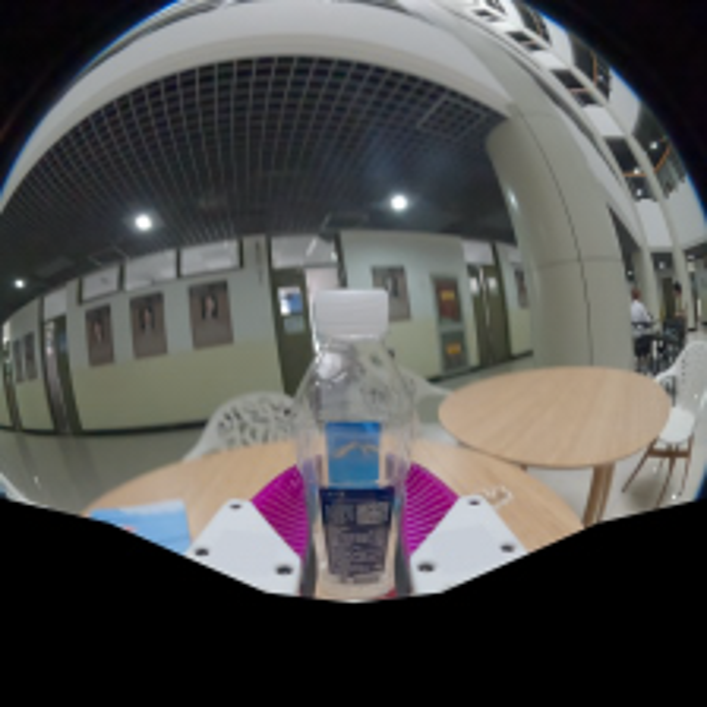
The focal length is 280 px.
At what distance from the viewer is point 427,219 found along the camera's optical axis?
387.0 centimetres

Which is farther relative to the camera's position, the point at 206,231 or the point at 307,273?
the point at 307,273

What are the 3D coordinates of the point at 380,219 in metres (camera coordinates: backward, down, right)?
(-3.719, -1.955, 0.387)

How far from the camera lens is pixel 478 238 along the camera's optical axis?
4.977m

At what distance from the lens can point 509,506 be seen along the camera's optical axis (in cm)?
34.0

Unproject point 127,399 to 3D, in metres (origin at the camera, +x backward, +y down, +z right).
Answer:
(-3.009, 0.698, -3.375)

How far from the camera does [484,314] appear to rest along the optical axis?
520.3 centimetres

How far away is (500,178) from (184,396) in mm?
4526

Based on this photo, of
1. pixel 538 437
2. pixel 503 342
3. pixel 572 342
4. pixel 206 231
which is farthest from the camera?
pixel 503 342

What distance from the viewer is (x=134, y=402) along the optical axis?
305.2 centimetres

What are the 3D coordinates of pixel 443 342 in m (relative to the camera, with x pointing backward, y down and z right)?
(-4.841, -0.183, 1.624)

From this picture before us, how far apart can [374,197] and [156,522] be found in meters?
3.473

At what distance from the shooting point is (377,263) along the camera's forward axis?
4315 mm

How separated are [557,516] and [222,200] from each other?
10.425 feet

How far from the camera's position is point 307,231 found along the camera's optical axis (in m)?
3.823

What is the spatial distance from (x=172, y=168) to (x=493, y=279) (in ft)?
19.383

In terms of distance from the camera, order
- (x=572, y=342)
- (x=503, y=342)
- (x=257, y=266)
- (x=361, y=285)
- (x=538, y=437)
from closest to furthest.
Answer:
(x=538, y=437) → (x=572, y=342) → (x=257, y=266) → (x=361, y=285) → (x=503, y=342)

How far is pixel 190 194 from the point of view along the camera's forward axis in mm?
1938

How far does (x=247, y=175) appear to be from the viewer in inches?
77.68

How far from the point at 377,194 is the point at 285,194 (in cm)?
107.7

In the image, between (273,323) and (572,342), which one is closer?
(572,342)

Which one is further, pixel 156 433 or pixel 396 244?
pixel 396 244

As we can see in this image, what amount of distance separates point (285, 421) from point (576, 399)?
4.038ft
